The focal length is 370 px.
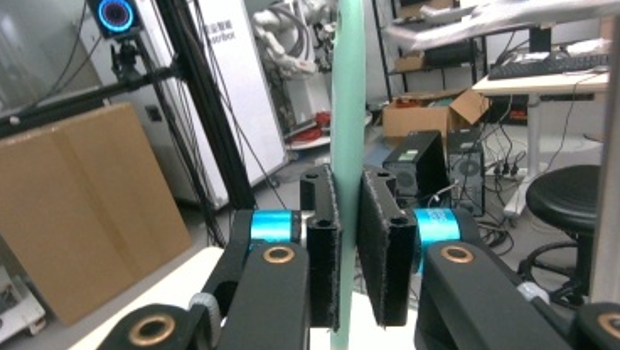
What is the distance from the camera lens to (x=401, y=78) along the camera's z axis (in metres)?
3.44

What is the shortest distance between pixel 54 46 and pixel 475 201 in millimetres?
2634

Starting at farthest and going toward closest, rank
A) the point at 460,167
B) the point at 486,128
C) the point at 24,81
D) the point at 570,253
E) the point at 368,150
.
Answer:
1. the point at 368,150
2. the point at 486,128
3. the point at 24,81
4. the point at 460,167
5. the point at 570,253

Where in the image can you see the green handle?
(347, 108)

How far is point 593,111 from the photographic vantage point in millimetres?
2160

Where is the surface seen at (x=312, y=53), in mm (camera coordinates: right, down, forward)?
(21, -1013, 3060)

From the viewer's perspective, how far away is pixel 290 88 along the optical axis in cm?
328.5

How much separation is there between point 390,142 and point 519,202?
1246 mm

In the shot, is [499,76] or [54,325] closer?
[499,76]

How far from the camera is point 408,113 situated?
103.25 inches

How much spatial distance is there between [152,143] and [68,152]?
72.6cm

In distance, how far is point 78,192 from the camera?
68.25 inches

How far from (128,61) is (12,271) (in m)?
1.61

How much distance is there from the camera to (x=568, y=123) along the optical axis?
2.29m

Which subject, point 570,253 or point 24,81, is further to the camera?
point 24,81

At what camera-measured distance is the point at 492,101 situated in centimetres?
269.7

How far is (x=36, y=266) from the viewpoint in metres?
1.64

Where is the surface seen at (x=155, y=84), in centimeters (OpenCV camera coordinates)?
(-57.5, -33.6, 136.3)
